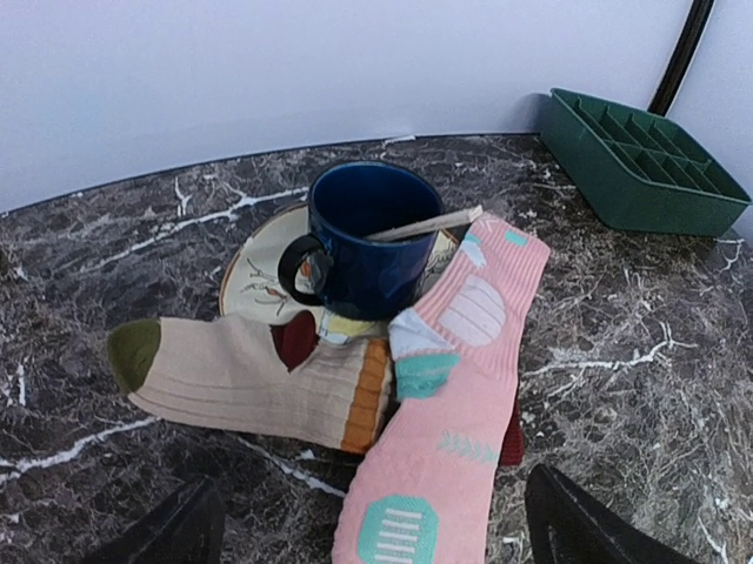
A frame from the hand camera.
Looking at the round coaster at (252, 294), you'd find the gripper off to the right in this shot.
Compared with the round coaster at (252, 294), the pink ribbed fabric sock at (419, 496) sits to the right in the photo.
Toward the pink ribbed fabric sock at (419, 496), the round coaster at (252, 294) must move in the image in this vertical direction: down.
